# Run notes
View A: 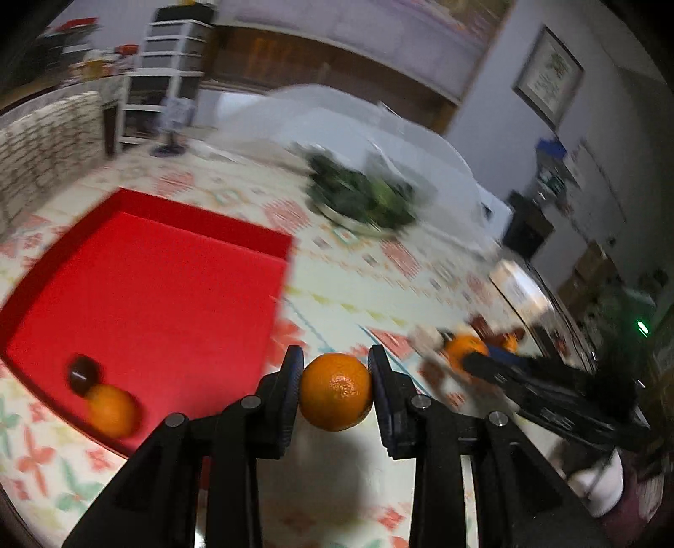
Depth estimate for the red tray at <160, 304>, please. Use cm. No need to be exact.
18 cm

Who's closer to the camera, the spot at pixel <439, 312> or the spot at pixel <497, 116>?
the spot at pixel <439, 312>

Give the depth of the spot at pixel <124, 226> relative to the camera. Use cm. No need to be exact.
21 cm

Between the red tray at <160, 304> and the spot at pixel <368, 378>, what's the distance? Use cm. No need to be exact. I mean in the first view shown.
18 cm

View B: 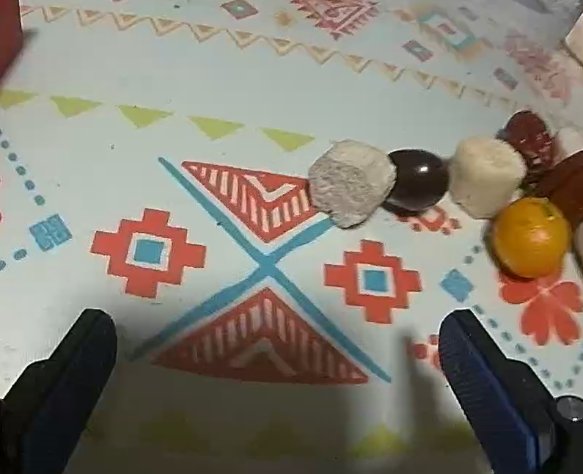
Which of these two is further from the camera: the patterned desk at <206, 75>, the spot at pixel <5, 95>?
the patterned desk at <206, 75>

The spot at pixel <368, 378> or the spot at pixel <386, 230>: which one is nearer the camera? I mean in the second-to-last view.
the spot at pixel <368, 378>

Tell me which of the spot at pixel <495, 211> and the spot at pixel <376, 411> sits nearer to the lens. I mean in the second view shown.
the spot at pixel <376, 411>

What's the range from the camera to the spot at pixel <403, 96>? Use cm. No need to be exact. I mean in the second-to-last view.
120 cm

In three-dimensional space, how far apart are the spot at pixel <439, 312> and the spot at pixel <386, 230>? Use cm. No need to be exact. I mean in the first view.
15 cm

